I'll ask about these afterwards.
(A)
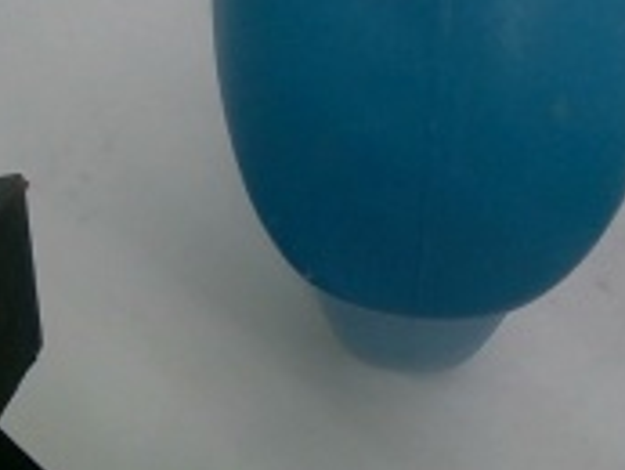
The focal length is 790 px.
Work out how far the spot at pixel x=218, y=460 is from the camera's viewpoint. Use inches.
Around 10.8 inches.
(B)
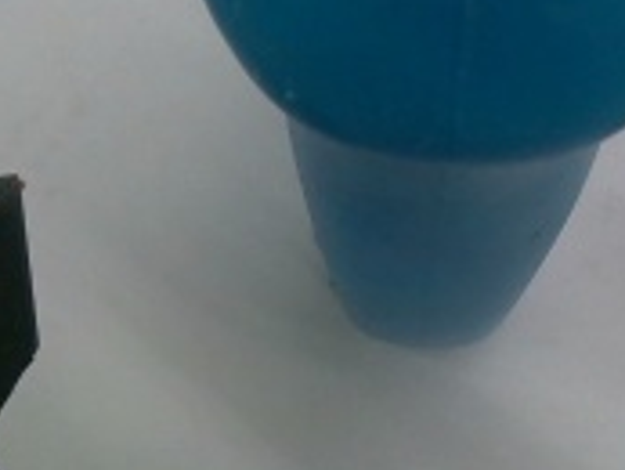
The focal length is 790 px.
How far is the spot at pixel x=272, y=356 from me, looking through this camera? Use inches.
Close to 9.4 inches.
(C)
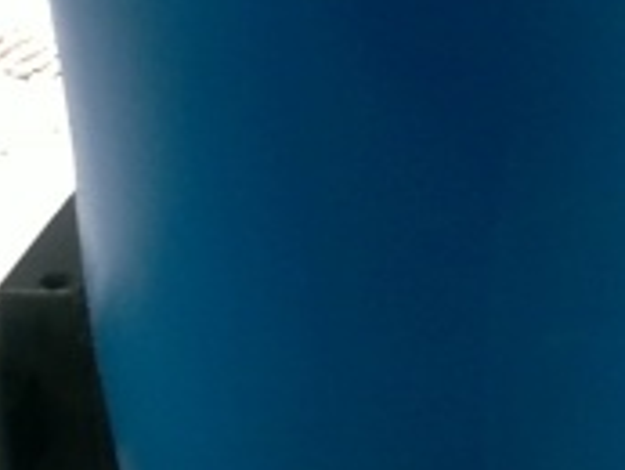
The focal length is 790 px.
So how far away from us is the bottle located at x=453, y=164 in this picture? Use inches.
It's roughly 1.9 inches from the lens.
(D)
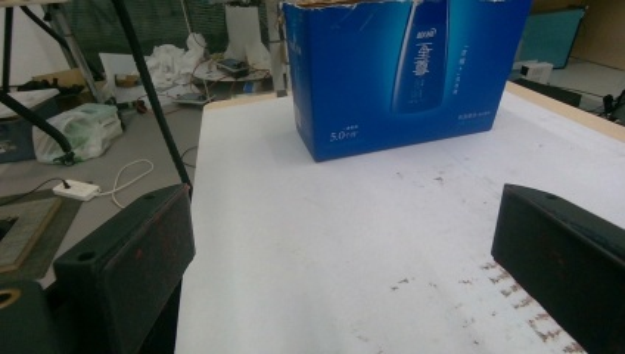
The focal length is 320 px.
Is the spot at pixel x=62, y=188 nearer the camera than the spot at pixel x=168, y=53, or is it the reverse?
The spot at pixel x=62, y=188 is nearer the lens.
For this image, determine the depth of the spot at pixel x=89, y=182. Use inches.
Approximately 79.9 inches.
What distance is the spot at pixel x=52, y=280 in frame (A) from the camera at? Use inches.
Estimated at 11.3 inches.
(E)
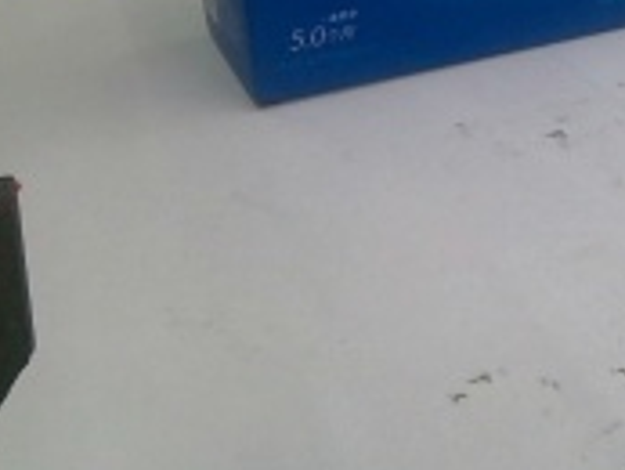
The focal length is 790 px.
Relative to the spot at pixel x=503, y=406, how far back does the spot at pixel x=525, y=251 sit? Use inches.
Just about 1.3 inches.
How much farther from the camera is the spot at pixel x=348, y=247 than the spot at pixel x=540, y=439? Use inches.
That's about 1.9 inches.
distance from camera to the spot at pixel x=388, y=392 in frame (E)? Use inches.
Estimated at 6.9 inches.
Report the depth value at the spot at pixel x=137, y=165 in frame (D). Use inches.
I'd estimate 83.6 inches.
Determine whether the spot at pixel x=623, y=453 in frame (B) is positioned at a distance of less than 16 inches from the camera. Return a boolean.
true
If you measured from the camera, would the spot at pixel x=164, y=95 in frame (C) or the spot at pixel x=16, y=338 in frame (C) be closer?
Closer: the spot at pixel x=164, y=95 in frame (C)
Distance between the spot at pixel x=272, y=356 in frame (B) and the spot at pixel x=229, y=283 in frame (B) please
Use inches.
It comes to 1.0 inches.
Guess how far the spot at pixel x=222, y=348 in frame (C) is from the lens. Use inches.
Close to 2.4 inches.
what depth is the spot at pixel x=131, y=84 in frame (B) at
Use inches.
Depth: 10.0 inches.
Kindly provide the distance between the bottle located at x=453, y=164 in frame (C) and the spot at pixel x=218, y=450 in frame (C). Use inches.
That's roughly 1.3 inches.
